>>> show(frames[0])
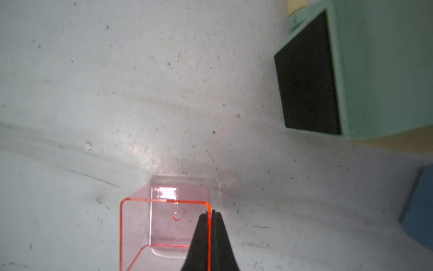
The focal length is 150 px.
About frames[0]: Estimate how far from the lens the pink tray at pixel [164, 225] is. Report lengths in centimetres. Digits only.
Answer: 12
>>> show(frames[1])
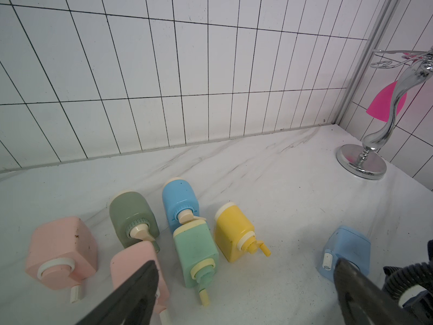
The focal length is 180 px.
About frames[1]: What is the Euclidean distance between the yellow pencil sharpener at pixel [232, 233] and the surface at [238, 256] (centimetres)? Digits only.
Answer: 6
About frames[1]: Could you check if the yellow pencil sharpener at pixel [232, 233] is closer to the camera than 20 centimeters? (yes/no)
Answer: No.
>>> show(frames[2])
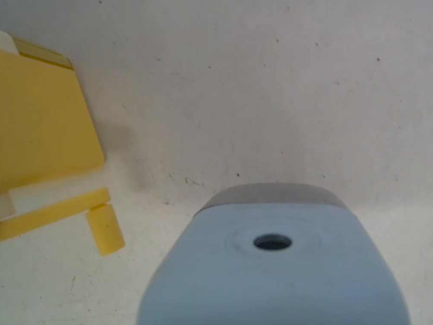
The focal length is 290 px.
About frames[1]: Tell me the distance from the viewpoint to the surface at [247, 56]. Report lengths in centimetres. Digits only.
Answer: 51
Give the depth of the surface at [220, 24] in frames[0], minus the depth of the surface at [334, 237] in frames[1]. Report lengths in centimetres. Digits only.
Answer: -19
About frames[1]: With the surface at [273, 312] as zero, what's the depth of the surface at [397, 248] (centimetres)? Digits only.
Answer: 7
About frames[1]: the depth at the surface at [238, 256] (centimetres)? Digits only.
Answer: 32
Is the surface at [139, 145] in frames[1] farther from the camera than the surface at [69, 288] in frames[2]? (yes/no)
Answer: Yes.
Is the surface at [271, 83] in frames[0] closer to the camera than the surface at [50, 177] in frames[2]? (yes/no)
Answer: Yes.
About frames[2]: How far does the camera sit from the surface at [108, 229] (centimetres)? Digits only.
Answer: 14
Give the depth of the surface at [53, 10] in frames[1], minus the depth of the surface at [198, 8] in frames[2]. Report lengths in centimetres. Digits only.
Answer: 22
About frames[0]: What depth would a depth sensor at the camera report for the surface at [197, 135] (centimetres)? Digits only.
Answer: 11
